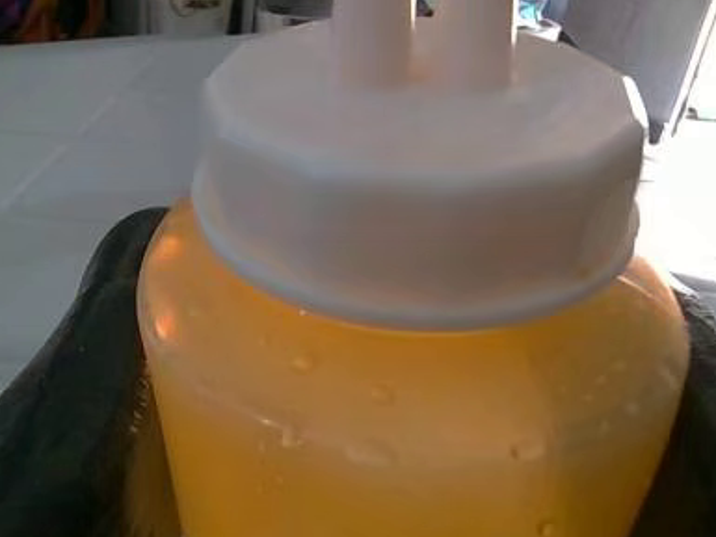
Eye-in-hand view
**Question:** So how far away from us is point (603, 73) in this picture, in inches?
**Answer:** About 2.6in.

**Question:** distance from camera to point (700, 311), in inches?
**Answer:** About 2.9in.

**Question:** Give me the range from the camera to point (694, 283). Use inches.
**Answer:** About 16.3in.

